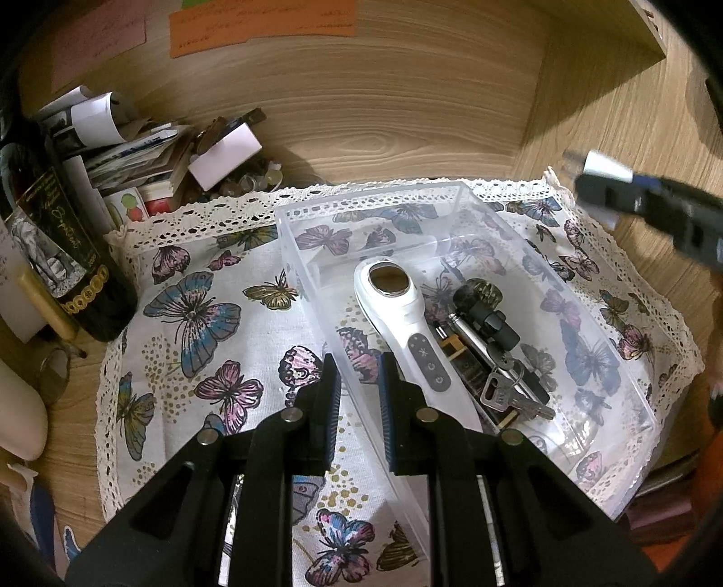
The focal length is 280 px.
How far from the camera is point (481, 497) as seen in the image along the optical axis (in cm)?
4.6

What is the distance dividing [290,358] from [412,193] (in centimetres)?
16.0

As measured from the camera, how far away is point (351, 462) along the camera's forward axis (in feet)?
0.465

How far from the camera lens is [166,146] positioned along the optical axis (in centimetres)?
16.1

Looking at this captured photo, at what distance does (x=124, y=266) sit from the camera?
0.198 m

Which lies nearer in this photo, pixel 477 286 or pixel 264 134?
pixel 477 286

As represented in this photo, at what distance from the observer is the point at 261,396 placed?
0.525 feet

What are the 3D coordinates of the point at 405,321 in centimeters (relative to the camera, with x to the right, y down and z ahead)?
(2.9, 1.8, 17.6)

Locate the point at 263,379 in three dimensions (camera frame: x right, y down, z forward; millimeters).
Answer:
(-63, 56, 167)

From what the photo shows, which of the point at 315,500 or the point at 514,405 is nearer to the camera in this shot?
the point at 315,500

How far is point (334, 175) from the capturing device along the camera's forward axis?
0.353 meters

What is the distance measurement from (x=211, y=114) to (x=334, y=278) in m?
0.241

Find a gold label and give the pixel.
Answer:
(71, 249)

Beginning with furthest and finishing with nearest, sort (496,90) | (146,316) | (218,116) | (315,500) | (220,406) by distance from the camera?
1. (496,90)
2. (218,116)
3. (146,316)
4. (220,406)
5. (315,500)

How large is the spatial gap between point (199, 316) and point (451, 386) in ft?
0.621

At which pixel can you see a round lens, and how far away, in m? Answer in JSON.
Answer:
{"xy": [390, 279], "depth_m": 0.193}

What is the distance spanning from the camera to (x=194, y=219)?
22.0cm

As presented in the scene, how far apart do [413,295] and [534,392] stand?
0.379ft

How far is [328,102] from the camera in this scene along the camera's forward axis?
0.273 meters
